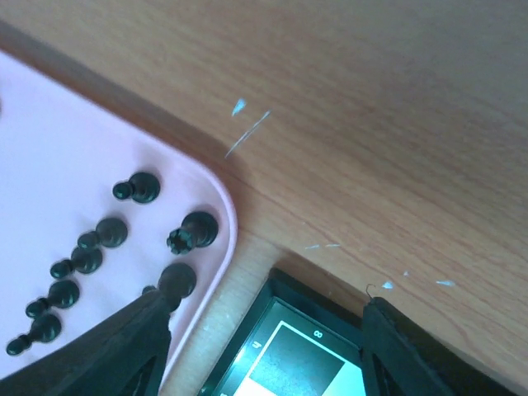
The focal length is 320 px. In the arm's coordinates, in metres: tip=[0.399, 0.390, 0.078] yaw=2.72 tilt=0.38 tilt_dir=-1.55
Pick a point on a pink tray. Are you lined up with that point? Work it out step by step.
Pink tray: at (67, 150)
Where the gripper would land: (290, 256)
Offset right in the image ≈ -0.112 m
Offset up in the image ≈ 0.050 m
Image right, in the arm's axes = (cos(yaw), sin(yaw)) = (cos(2.72), sin(2.72)) = (-0.912, 0.409)
Image up, in the arm's axes = (-sin(yaw), cos(yaw)) = (-0.409, -0.912)
Move = offset right * image right + offset up * image up = -0.112 * (-0.912, 0.409) + 0.050 * (-0.409, -0.912) = (0.082, -0.091) m
Goal = tip + move = (0.399, 0.390) + (0.082, -0.091) = (0.481, 0.299) m
Length of the move = sqrt(0.082^2 + (-0.091)^2) = 0.122 m
Lined up (within 0.02 m)? 0.122 >= 0.02, so no
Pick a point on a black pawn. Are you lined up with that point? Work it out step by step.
Black pawn: at (64, 293)
Where the gripper would land: (290, 256)
Offset right in the image ≈ -0.115 m
Offset up in the image ≈ -0.022 m
Image right, in the arm's axes = (cos(yaw), sin(yaw)) = (cos(2.72), sin(2.72)) = (-0.912, 0.409)
Image up, in the arm's axes = (-sin(yaw), cos(yaw)) = (-0.409, -0.912)
Move = offset right * image right + offset up * image up = -0.115 * (-0.912, 0.409) + (-0.022) * (-0.409, -0.912) = (0.114, -0.027) m
Goal = tip + move = (0.399, 0.390) + (0.114, -0.027) = (0.513, 0.363) m
Length of the move = sqrt(0.114^2 + (-0.027)^2) = 0.117 m
Lined up (within 0.02 m)? 0.117 >= 0.02, so no
